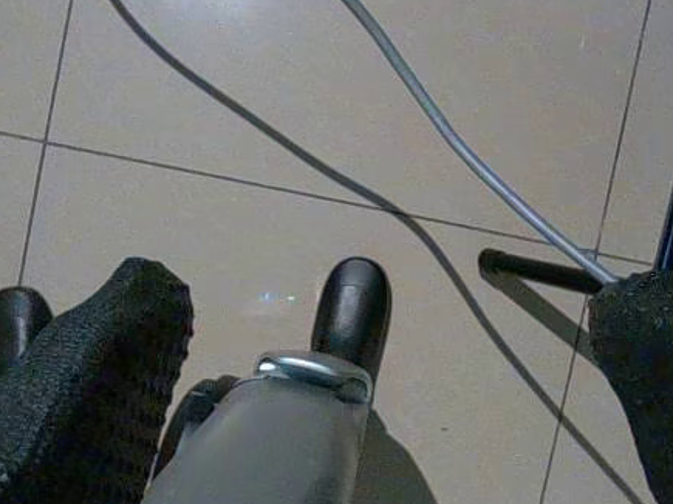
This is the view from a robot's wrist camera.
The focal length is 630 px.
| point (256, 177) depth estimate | 0.633 m |
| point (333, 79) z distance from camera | 0.618 m |
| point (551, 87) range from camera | 0.633 m |
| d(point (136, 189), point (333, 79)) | 0.226 m |
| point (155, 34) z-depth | 0.624 m |
